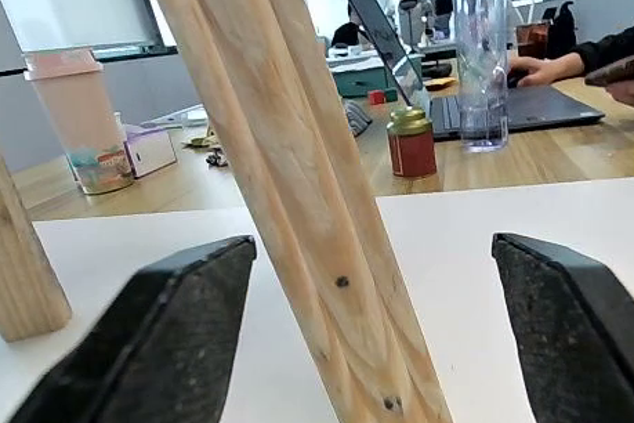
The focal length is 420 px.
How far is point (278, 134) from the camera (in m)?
0.114
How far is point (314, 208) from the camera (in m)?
0.121
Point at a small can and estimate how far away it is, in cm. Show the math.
Position in the image: (409, 129)
Opposite edges: (407, 110), (415, 177)
Size in the image = sqrt((415 - 407)^2 + (177 - 110)^2) = 67 px
Actual size ≈ 7.6 cm
Depth = focal length * actual size / size in the image = 420 * 7.6 / 67 = 47.6 cm
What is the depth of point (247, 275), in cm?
10.2
